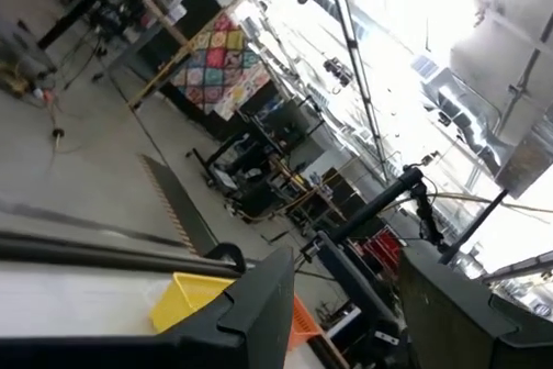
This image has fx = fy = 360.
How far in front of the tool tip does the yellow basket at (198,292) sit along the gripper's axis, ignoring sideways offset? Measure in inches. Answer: 11.4
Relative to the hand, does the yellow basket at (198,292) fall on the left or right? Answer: left
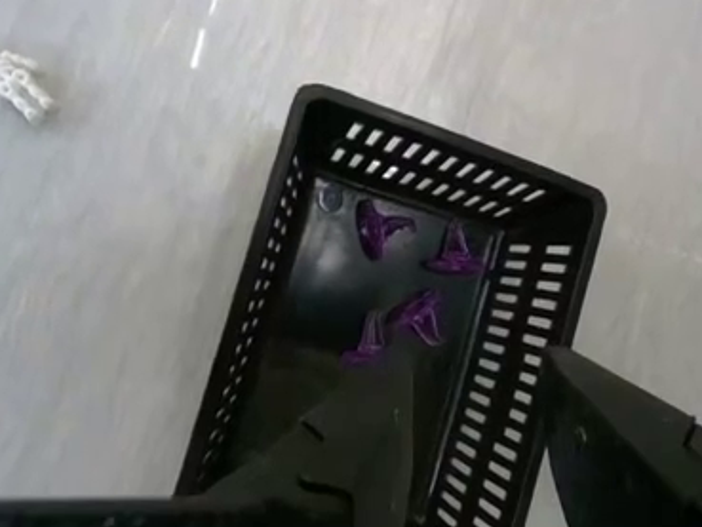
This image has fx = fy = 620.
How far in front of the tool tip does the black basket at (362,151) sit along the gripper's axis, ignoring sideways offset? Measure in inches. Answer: 4.7
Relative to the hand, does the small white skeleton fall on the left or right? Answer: left
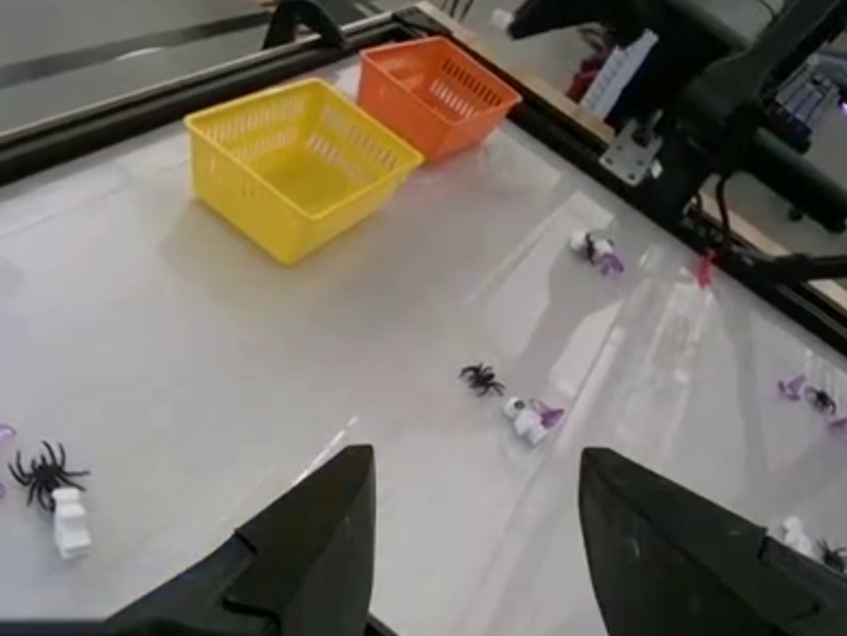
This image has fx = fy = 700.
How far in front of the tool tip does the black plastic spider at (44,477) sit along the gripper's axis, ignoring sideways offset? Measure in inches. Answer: 7.3
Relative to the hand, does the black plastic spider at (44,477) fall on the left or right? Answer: left
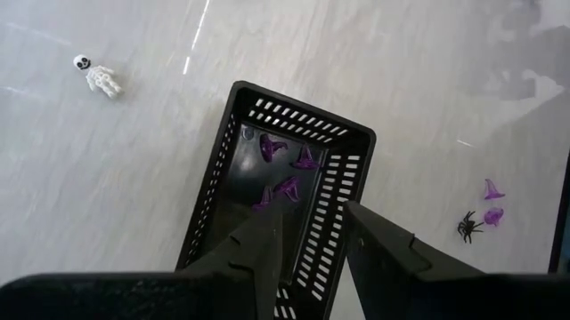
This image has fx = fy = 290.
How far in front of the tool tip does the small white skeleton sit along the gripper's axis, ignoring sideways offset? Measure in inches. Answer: 4.5
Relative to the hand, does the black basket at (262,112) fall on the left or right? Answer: left
